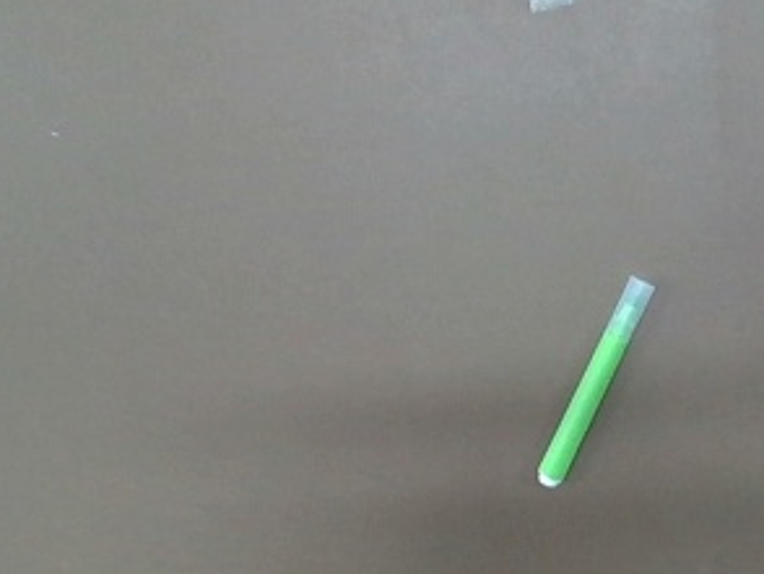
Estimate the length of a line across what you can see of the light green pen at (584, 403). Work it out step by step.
True size ~ 13.0 cm
Edges: (546, 484), (642, 282)
Size in the image = sqrt((642 - 546)**2 + (484 - 282)**2) = 224 px
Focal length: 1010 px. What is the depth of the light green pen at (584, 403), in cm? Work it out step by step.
Depth = focal length * true size / size in the image = 1010 * 13.0 / 224 = 58.6 cm
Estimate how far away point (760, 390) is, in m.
0.58
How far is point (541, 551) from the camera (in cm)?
59.5
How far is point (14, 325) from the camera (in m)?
0.60
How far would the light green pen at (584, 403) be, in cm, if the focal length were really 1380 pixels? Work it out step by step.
Depth = focal length * true size / size in the image = 1380 * 13.0 / 224 = 80.1 cm
